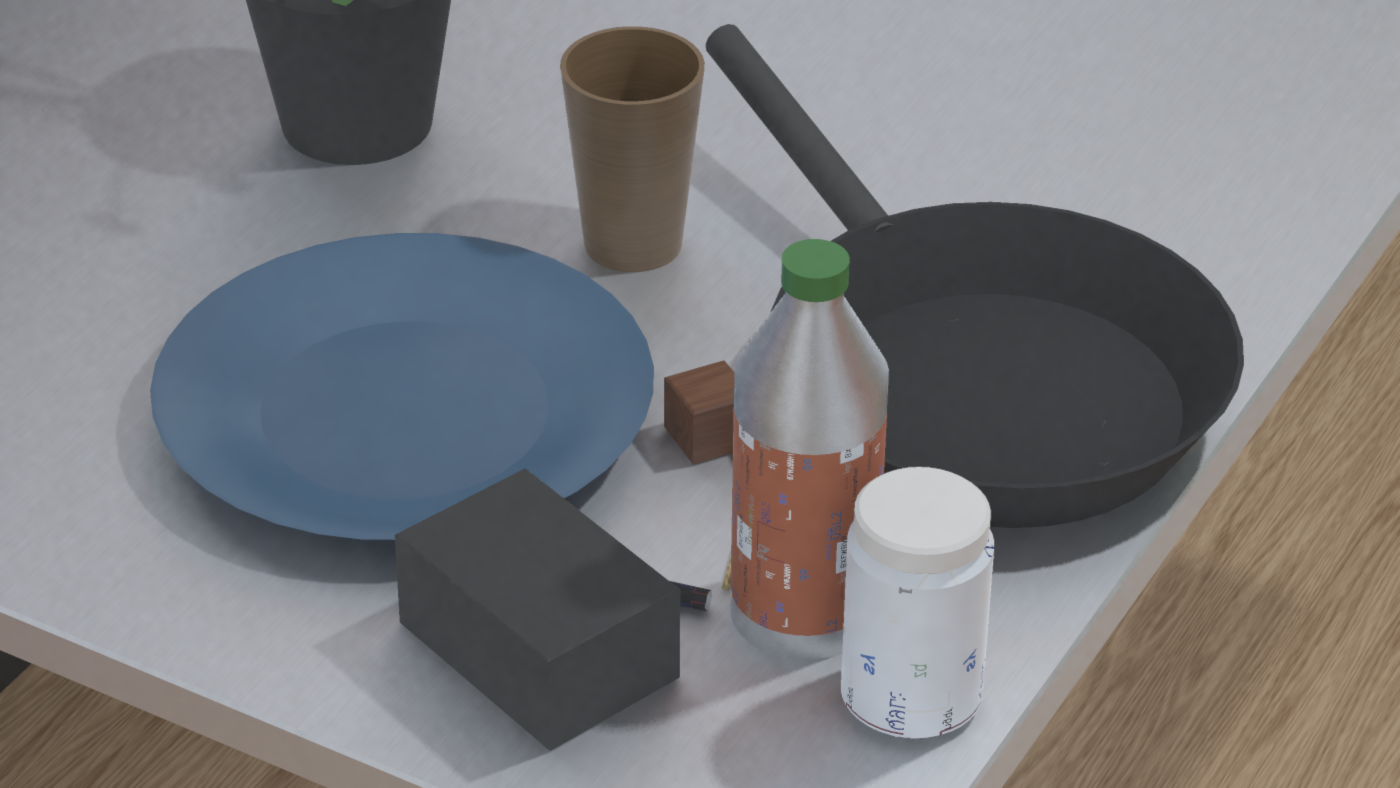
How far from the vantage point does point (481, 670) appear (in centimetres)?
164.6

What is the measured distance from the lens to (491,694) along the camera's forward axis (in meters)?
1.648

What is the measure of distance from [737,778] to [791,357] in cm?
19.3

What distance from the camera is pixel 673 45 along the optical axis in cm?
189.4

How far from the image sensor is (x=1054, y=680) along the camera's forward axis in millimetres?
1671

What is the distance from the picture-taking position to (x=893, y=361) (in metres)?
1.852

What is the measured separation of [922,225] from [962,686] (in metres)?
0.352

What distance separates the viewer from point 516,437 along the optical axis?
180.0cm

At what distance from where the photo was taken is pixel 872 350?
1.603 meters

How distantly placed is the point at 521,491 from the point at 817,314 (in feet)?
0.624

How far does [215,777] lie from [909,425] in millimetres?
901

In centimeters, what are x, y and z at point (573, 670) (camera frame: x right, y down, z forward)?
(-5.7, 12.4, 160.6)

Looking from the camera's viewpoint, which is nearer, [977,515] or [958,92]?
[977,515]

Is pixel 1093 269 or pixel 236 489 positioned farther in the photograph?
pixel 1093 269

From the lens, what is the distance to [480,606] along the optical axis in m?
1.620

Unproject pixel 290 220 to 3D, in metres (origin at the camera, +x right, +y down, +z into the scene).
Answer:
(-0.224, -0.095, 1.955)

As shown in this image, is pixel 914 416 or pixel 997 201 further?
pixel 997 201

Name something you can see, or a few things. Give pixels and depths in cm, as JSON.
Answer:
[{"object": "cup", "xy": [632, 141], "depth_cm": 185.7}, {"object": "block", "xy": [701, 411], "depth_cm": 177.1}]
